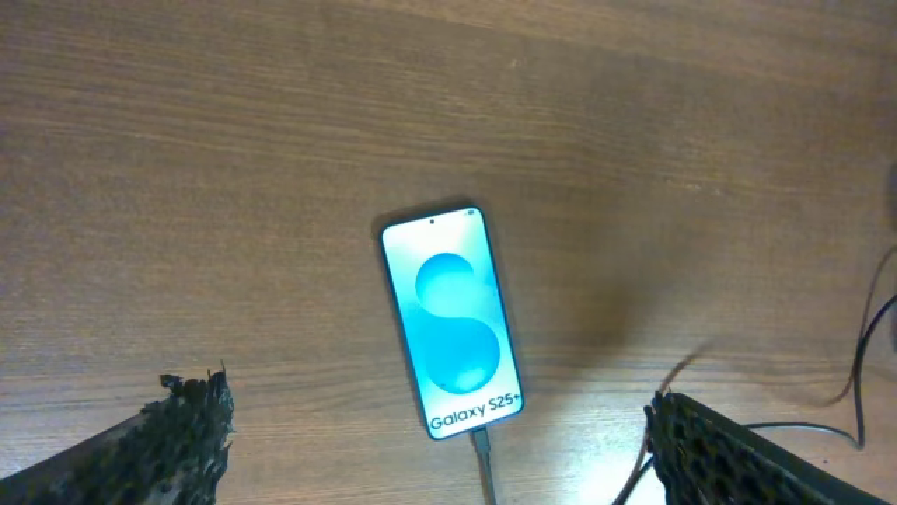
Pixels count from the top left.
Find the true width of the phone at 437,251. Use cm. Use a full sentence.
For the phone at 437,251, the width is 7.3 cm.
